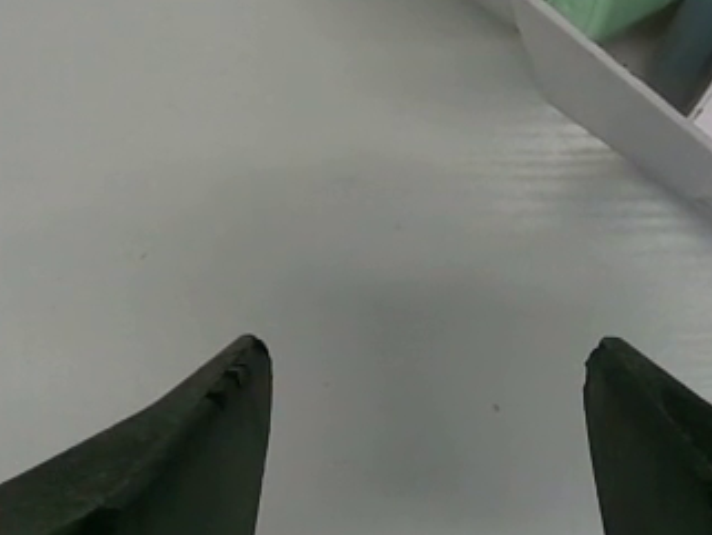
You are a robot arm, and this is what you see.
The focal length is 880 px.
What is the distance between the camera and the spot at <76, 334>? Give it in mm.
About 329 millimetres
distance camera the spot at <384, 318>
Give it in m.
About 0.299 metres
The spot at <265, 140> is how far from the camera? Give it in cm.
About 30.6 centimetres
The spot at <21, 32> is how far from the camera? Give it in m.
About 0.327 metres
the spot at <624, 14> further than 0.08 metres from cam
Yes
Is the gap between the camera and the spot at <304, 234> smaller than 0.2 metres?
No
